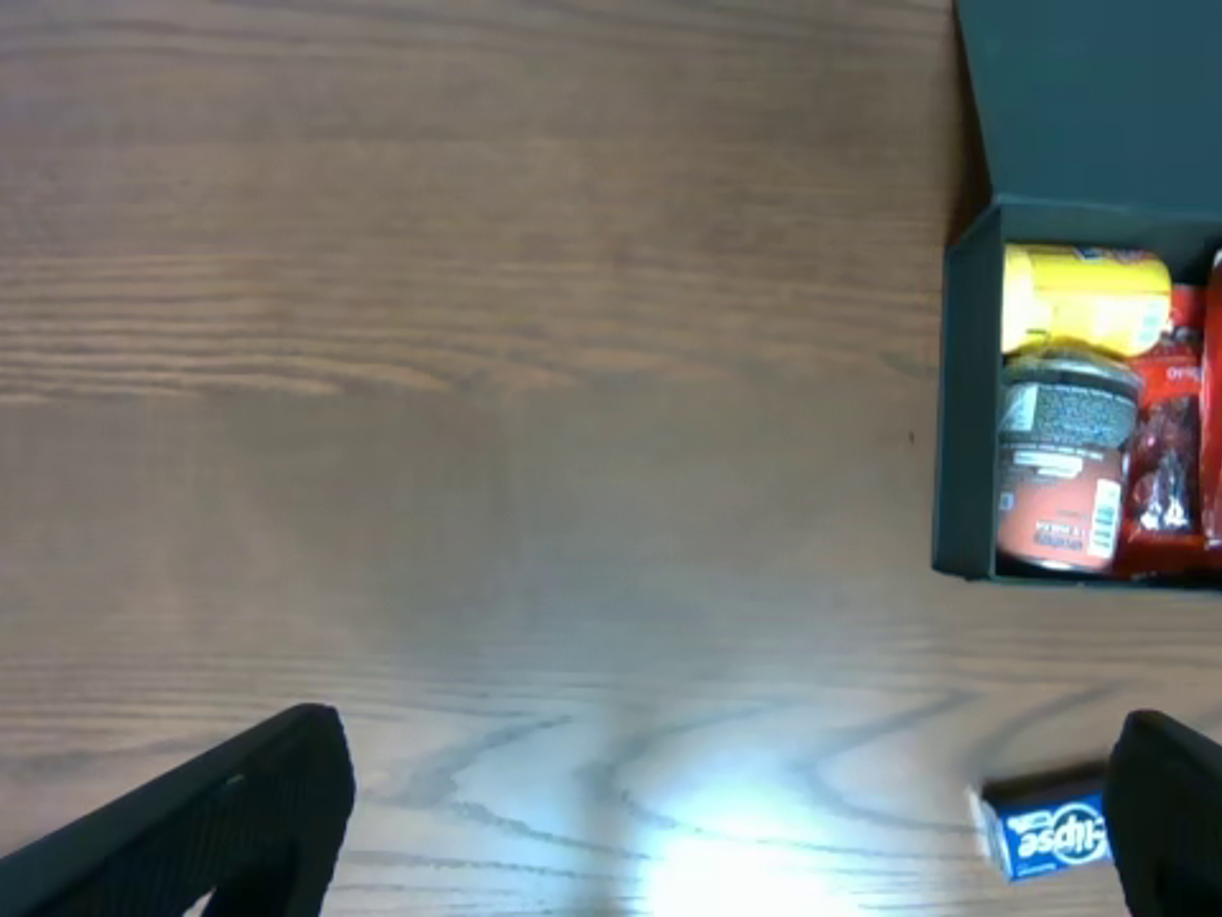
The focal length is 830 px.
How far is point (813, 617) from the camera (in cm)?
45.9
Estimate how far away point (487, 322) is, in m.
0.463
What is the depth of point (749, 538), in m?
0.460
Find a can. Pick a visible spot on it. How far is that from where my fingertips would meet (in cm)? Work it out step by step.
Where the fingertips would meet: at (712, 750), depth ≈ 9.5 cm
Can: at (1075, 385), depth ≈ 40.1 cm
Forward = object depth - fingertip depth = 40.1 - 9.5 = 30.6 cm
Right of the fingertips ≈ 17.4 cm
Down from the fingertips ≈ -6.8 cm
Straight-line distance = √(forward² + right² + down²) = √(30.6² + 17.4² + (-6.8)²) = 35.9 cm
